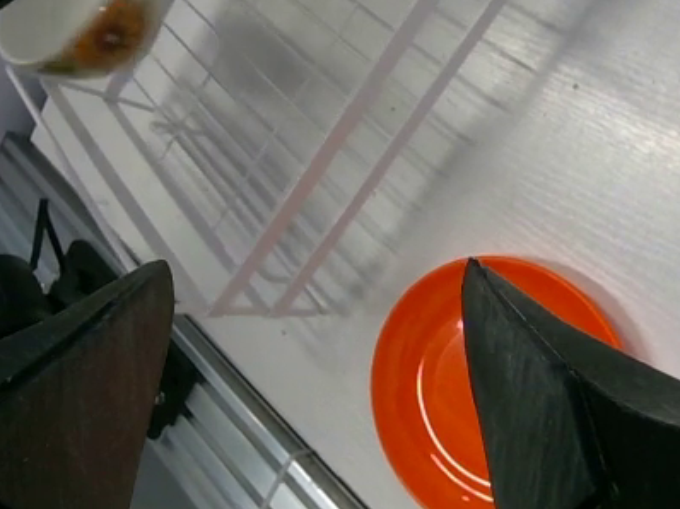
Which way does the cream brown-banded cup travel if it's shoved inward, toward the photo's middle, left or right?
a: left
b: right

b

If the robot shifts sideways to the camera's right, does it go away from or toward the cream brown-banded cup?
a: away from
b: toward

a

